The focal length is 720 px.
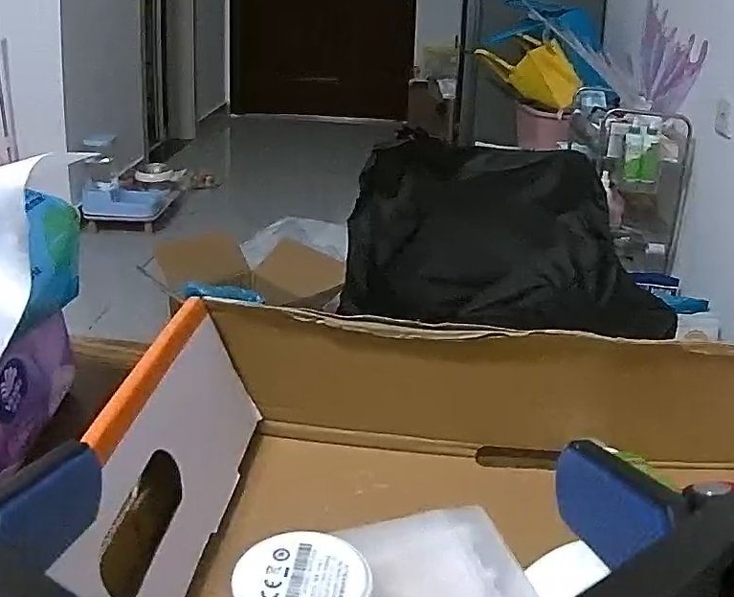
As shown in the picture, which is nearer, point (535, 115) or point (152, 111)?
point (535, 115)

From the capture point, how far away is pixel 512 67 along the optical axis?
235.0 cm

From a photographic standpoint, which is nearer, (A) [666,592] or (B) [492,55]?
(A) [666,592]

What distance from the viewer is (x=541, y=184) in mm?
1293

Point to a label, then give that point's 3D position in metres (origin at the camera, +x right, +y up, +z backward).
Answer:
(301, 586), at (-0.017, -0.081, -0.189)

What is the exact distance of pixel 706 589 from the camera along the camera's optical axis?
0.075 m

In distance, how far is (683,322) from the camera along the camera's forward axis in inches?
57.26

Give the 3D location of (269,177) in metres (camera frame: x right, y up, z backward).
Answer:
(-0.437, 0.541, -3.167)

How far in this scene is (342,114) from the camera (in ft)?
14.287

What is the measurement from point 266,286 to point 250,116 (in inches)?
112.49

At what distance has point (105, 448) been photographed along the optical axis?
0.700 ft

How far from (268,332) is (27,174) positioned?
0.124 m

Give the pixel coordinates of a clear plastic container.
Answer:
[450, 553]

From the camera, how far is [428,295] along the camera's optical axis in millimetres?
1279

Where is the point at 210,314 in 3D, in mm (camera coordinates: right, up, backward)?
(-69, -7, -309)

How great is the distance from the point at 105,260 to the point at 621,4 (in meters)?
1.993

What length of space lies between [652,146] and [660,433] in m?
1.430

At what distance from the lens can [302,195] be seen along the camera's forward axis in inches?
116.44

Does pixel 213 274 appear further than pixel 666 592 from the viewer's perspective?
Yes
